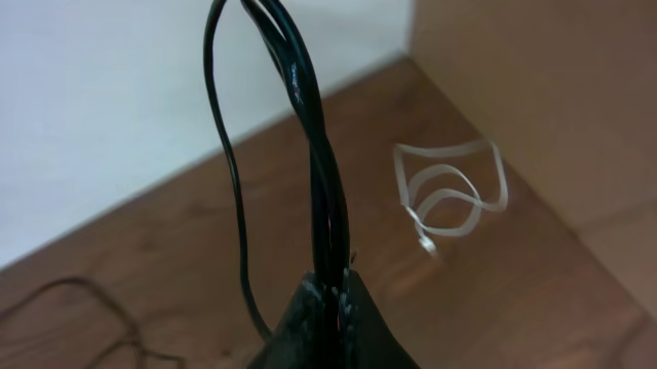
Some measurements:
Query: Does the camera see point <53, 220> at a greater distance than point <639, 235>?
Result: yes
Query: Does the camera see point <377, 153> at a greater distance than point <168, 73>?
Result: yes
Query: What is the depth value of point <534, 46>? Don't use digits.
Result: three hundred eighty-six millimetres
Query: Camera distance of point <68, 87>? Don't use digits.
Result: three hundred sixty-two millimetres
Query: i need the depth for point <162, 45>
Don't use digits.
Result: three hundred seventy-eight millimetres
